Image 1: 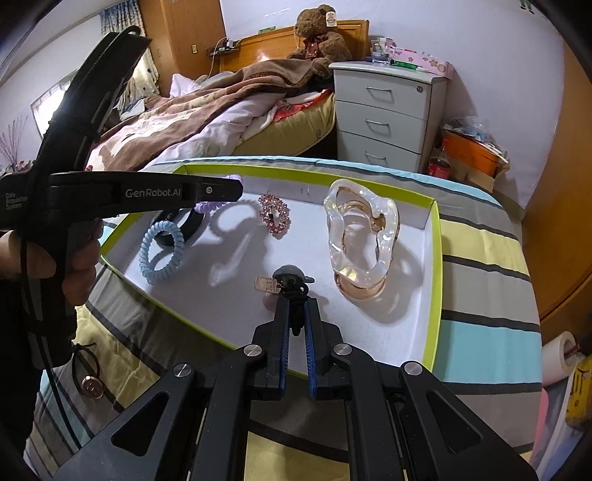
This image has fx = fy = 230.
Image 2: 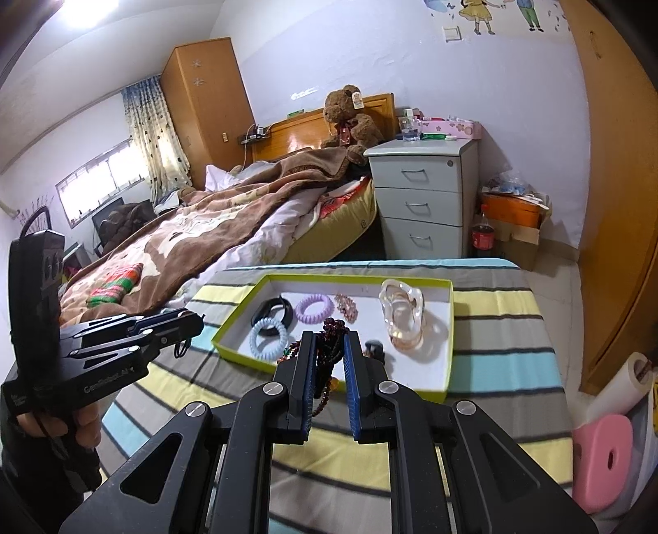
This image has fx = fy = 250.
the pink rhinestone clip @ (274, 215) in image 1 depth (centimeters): 20.2
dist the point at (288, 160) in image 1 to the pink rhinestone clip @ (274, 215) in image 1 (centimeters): 11.0
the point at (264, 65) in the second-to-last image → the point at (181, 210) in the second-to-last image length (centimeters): 99.4
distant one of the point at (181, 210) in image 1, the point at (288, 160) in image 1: point at (288, 160) in image 1
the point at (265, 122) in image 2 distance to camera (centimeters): 192.1
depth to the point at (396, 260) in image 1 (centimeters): 16.2
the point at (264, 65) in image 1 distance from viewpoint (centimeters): 80.4
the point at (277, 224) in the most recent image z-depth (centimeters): 79.7
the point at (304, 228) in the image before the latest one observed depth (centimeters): 19.3
